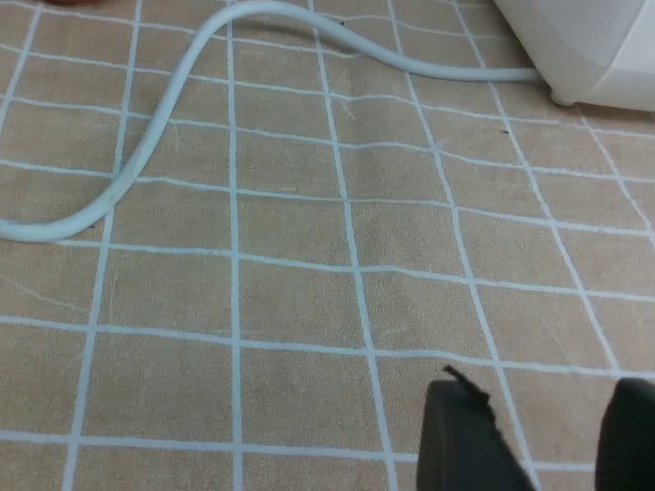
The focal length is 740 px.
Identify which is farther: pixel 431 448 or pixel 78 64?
pixel 78 64

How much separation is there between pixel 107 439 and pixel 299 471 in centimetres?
5.5

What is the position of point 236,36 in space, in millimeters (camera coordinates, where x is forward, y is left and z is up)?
(372, 46, 106)

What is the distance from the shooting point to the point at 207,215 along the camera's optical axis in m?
0.276

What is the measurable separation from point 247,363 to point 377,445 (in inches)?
1.86

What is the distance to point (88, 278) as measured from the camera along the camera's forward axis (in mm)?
237

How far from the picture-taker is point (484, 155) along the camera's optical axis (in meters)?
0.362

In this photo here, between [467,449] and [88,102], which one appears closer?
[467,449]

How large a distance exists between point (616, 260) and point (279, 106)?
163mm

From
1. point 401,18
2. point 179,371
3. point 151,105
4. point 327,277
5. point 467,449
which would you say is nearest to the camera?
point 467,449

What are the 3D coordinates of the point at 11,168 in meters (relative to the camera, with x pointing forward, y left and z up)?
(0.261, 0.115, 0.028)

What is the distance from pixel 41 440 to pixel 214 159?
0.141 meters

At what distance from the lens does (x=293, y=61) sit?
372 millimetres

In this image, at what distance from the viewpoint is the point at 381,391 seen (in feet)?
0.800

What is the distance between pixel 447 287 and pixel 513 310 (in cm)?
2.7

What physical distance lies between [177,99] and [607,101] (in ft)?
0.713

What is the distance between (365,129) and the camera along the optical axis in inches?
13.73

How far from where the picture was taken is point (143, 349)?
22.5 centimetres

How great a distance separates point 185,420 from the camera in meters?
0.213

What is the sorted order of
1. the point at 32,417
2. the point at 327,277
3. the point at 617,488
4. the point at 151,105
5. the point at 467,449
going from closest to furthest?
the point at 467,449
the point at 617,488
the point at 32,417
the point at 327,277
the point at 151,105

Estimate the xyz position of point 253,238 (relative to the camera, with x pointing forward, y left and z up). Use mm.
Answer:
(274, 28, 3)

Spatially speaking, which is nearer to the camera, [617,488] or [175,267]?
[617,488]

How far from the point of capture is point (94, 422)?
203mm
